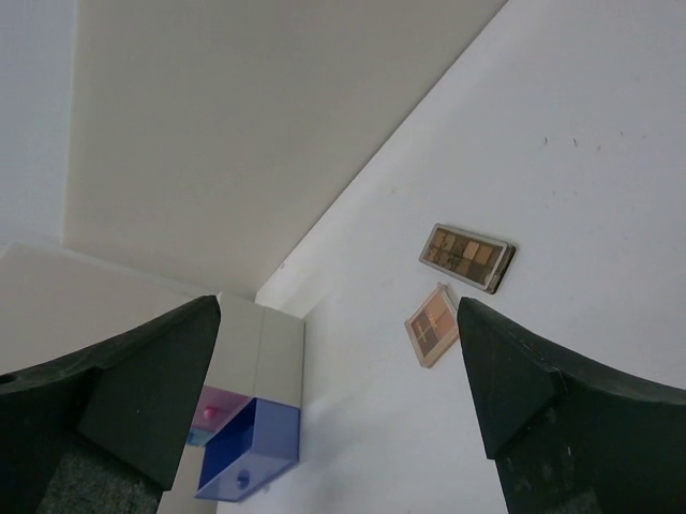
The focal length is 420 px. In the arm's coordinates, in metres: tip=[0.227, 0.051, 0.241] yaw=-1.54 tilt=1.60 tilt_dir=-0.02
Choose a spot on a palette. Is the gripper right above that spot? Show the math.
Palette: pixel (477, 259)
Where the gripper would land: (683, 438)
Gap right in the picture ≈ -0.092 m
Gap up in the picture ≈ 0.204 m
Picture right, in the arm's axes = (cos(yaw), sin(yaw)) = (cos(-1.54), sin(-1.54)) = (0.031, -1.000)
Picture up, in the arm's axes = (-sin(yaw), cos(yaw)) = (1.000, 0.031)
Move = gap right * picture right + gap up * picture up = -0.092 * (0.031, -1.000) + 0.204 * (1.000, 0.031) = (0.201, 0.098) m
New position = tip + move = (0.227, 0.051) + (0.201, 0.098) = (0.428, 0.149) m
Distance to move = sqrt(0.201^2 + 0.098^2) = 0.224 m
Lined up (within 0.02 m)? 0.224 >= 0.02, so no
